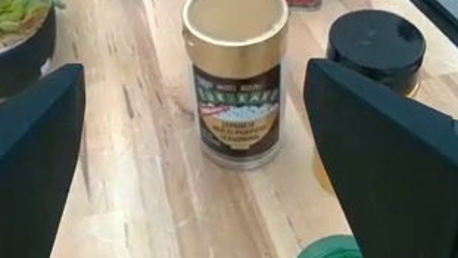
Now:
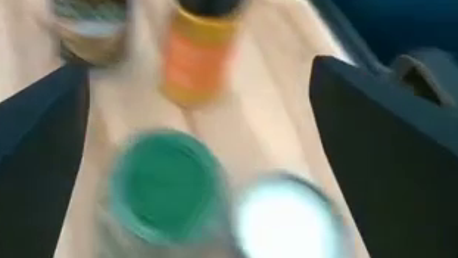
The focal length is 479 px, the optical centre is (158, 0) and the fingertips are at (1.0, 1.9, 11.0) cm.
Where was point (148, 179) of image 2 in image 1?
out of view
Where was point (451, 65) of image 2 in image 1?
out of view
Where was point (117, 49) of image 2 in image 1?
[268, 136]
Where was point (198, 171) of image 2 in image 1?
out of view
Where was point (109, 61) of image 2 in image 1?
[260, 149]
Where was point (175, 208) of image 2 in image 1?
out of view
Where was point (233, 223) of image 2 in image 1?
out of view
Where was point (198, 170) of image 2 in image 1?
out of view
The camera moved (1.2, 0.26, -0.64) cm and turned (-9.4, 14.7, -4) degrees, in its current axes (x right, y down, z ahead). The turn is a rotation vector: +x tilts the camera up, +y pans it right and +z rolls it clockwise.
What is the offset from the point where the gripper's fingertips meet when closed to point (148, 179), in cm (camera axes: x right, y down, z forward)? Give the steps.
Same point in image 1: out of view, so can't triangulate
Depth by eye ≈ 17.7 cm
Right of the camera = (x - centre x) * depth / focal length = (148 - 158) * 17.7 / 479 = -0.4 cm
Down from the camera = (y - centre y) * depth / focal length = (179 - 0) * 17.7 / 479 = 6.6 cm
Offset = (right, down, depth) - fingertips = (-0.4, 6.6, 17.7) - (1.0, 1.9, 11.0) = (-1.4, 4.7, 6.7) cm
Is that point where the fingertips would close? no
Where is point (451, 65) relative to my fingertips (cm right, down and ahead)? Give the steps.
Same point in image 1: out of view, so can't triangulate
Depth by eye ≈ 29.8 cm
Right of the camera ≈ 18.5 cm
Down from the camera ≈ 4.1 cm
Offset = (right, down, depth) - fingertips = (18.5, 4.1, 29.8) - (1.0, 1.9, 11.0) = (17.5, 2.2, 18.8) cm
Is that point where the fingertips would close? no
